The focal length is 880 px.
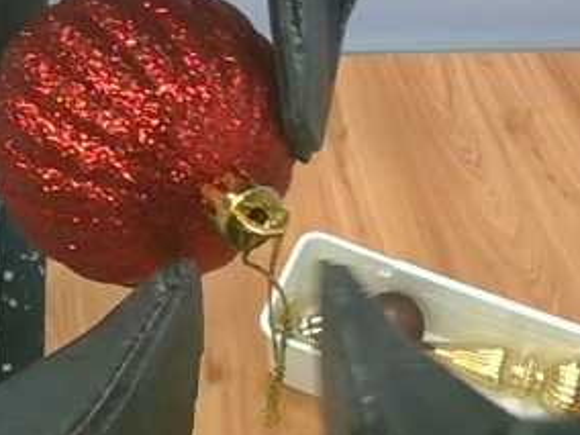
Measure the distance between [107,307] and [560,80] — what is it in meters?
0.516

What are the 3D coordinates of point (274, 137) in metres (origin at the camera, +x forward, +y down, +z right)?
(0.151, -0.014, -0.003)

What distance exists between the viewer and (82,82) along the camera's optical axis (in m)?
0.144

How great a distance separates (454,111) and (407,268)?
10.26 inches

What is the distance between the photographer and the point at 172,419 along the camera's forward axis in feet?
0.395

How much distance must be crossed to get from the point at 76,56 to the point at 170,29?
0.054ft

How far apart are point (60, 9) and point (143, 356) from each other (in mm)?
79

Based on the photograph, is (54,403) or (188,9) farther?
(188,9)

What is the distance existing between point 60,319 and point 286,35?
52.6 cm

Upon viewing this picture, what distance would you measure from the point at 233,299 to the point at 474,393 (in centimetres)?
57.6

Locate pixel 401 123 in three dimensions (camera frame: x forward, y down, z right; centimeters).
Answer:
(81.4, -8.8, 10.4)

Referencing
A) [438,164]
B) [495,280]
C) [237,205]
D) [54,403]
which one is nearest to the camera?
[54,403]

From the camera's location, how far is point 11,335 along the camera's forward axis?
0.624m

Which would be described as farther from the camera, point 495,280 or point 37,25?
point 495,280

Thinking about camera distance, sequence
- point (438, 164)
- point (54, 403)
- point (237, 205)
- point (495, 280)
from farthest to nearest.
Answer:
point (438, 164)
point (495, 280)
point (237, 205)
point (54, 403)

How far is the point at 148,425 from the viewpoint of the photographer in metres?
0.102

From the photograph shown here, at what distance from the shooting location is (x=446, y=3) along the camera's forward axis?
94.0cm

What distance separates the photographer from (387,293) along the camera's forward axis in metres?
0.629

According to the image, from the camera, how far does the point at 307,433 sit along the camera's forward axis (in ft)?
1.959

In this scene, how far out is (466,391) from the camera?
9.1 centimetres

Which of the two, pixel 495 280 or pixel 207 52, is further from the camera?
pixel 495 280

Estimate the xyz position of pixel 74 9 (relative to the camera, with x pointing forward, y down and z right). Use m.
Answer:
(0.153, -0.037, -0.038)

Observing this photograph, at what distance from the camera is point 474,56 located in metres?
0.893
